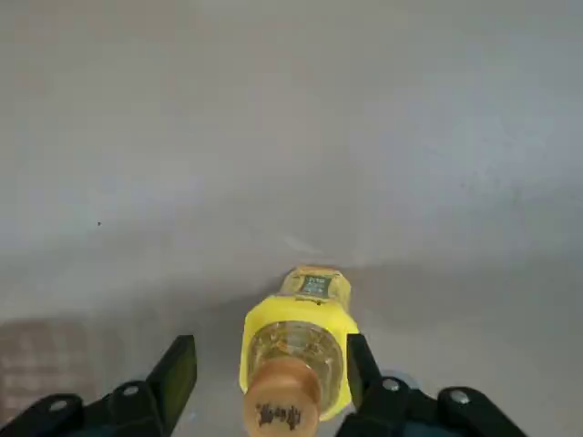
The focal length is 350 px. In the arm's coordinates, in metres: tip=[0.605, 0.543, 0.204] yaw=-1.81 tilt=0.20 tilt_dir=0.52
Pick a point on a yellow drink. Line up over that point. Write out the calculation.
Yellow drink: pixel (296, 350)
Where the gripper would land: (275, 340)
Gap right in the image ~ 0.010 m
Gap up in the image ~ -0.004 m
Image right, in the arm's axes = (cos(yaw), sin(yaw)) = (cos(-1.81), sin(-1.81)) = (-0.237, -0.972)
Image up, in the arm's axes = (-sin(yaw), cos(yaw)) = (0.972, -0.237)
Move = gap right * image right + gap up * image up = 0.010 * (-0.237, -0.972) + (-0.004) * (0.972, -0.237) = (-0.006, -0.009) m
Target = tip + move = (0.605, 0.543) + (-0.006, -0.009) = (0.599, 0.534) m
Length of the move = sqrt((-0.006)**2 + (-0.009)**2) = 0.011 m
Lined up before moving (within 0.02 m)? 0.011 < 0.02, so yes
